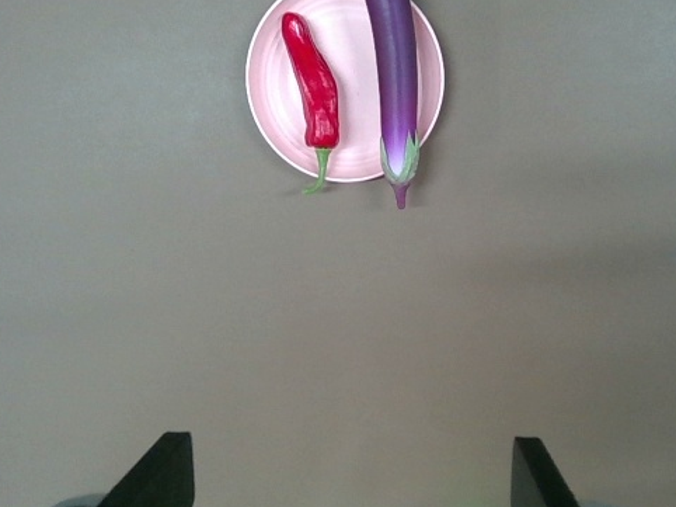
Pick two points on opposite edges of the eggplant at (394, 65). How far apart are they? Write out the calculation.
Physical size ≈ 3.6 cm
Endpoints: (378, 68), (417, 62)
Size in the image = √((417 − 378)² + (68 − 62)²) = 39 px
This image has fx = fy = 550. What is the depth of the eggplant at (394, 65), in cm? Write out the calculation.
Distance from the camera = focal length × physical size ÷ size in the image = 550 × 3.6 ÷ 39 = 50.8 cm
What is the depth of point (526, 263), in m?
0.60
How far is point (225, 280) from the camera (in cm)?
61.9
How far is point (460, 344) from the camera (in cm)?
62.6
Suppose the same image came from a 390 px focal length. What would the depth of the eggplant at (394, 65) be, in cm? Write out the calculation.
Distance from the camera = focal length × physical size ÷ size in the image = 390 × 3.6 ÷ 39 = 36.0 cm
